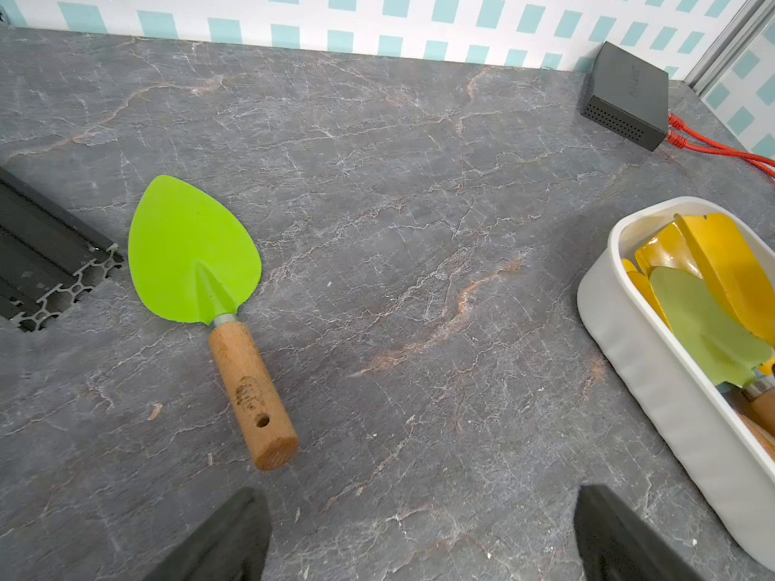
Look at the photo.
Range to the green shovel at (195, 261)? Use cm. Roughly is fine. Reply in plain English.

I'd estimate 25 centimeters.

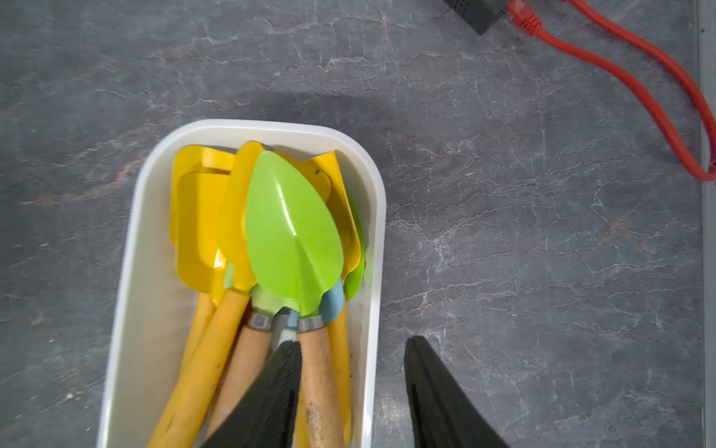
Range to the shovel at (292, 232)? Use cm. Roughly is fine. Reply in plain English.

I'd estimate 16 centimeters.

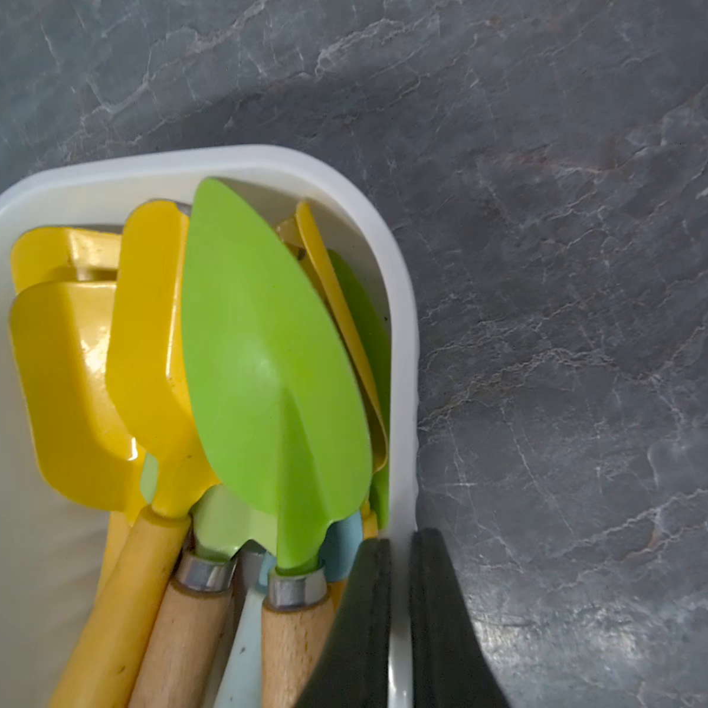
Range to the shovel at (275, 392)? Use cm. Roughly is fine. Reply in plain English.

I'd estimate 11 centimeters.

